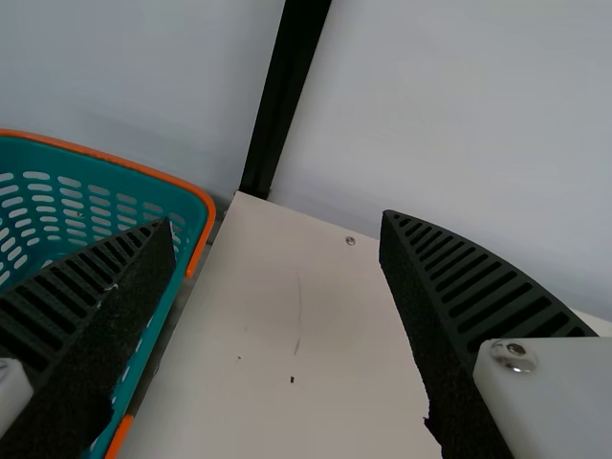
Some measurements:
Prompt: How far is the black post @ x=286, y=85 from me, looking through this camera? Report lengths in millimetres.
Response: About 434 mm

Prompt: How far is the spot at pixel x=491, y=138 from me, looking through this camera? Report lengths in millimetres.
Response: About 480 mm

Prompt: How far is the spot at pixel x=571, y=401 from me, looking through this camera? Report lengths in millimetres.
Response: About 60 mm

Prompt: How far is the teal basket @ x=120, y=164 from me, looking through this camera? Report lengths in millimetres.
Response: About 468 mm

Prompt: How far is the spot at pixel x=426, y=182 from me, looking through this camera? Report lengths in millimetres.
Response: About 546 mm

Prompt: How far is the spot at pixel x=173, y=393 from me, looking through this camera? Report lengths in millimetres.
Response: About 359 mm

